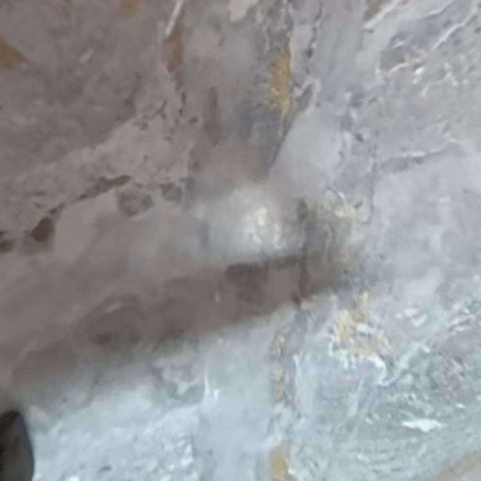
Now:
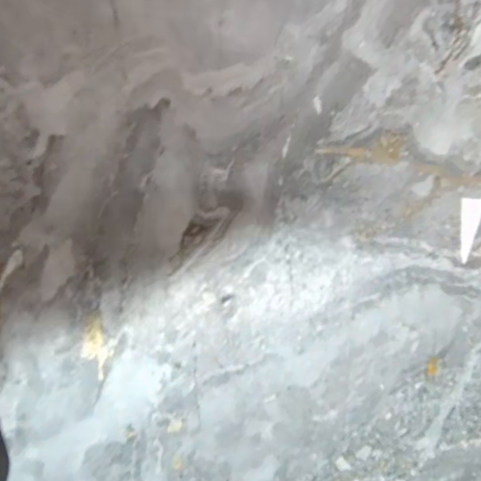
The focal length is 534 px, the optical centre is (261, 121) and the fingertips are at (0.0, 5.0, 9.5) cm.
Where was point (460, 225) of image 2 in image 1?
out of view
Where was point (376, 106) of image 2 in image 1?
out of view
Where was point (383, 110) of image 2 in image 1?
out of view
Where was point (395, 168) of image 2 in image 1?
out of view
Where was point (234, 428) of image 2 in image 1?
[405, 227]
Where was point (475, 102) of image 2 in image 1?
out of view
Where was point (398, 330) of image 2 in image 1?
out of view
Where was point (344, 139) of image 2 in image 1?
out of view
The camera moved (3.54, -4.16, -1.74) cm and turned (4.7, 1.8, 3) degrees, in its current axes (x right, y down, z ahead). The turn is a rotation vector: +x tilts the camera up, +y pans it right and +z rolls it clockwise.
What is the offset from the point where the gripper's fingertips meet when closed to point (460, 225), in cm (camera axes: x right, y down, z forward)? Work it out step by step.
In image 1: out of view, so can't triangulate
Depth: about 14.8 cm
Right of the camera: about 5.5 cm
Down from the camera: about 2.7 cm
From the fingertips = (right, down, depth) - fingertips = (5.5, 2.7, 14.8) - (0.0, 5.0, 9.5) = (5.5, -2.3, 5.3) cm
Is that point where the fingertips would close? no
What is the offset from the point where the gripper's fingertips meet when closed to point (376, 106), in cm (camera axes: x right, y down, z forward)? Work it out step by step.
In image 1: out of view, so can't triangulate
Depth: about 12.9 cm
Right of the camera = (x - centre x) * depth / focal length = (376 - 261) * 12.9 / 534 = 2.8 cm
Down from the camera = (y - centre y) * depth / focal length = (106 - 121) * 12.9 / 534 = -0.4 cm
From the fingertips = (right, down, depth) - fingertips = (2.8, -0.4, 12.9) - (0.0, 5.0, 9.5) = (2.8, -5.4, 3.4) cm
Is that point where the fingertips would close? no
